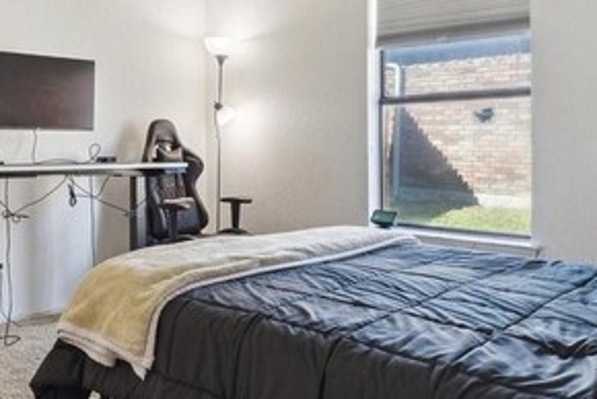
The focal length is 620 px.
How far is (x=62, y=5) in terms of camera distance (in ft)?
12.8

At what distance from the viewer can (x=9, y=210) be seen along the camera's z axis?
3.68m

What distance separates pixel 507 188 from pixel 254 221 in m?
1.83

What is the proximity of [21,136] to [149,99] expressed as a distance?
108 cm

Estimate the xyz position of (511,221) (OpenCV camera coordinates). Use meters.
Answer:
(1.16, 0.12, 3.74)

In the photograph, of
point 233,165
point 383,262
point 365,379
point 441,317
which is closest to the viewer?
point 365,379

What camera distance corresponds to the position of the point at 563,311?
183 centimetres

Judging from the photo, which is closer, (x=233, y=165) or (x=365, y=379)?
(x=365, y=379)

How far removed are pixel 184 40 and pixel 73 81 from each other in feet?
4.38

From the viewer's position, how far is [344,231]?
9.29ft

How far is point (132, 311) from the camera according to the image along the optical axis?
1795mm

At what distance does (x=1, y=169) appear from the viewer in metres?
2.95

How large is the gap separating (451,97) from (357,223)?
0.96m

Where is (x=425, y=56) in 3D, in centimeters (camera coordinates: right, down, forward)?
(75, -88, 400)

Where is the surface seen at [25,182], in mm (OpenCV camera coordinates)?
(-1746, -112, 3756)

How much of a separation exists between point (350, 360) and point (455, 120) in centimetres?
273

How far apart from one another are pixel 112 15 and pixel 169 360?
10.5 ft

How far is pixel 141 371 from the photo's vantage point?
1.74 meters

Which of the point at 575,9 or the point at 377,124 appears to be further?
the point at 377,124

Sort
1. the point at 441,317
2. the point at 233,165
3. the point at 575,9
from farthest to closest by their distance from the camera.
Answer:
the point at 233,165 > the point at 575,9 > the point at 441,317

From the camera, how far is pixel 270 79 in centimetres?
457

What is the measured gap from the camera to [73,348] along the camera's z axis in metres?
1.96
